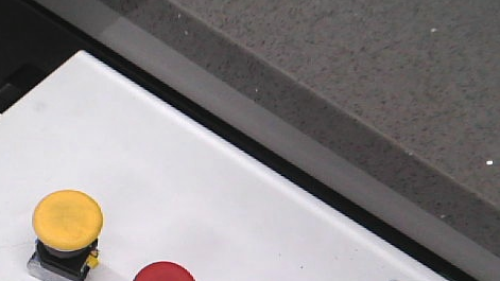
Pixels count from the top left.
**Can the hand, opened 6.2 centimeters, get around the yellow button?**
Yes

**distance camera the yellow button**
29.5 centimeters

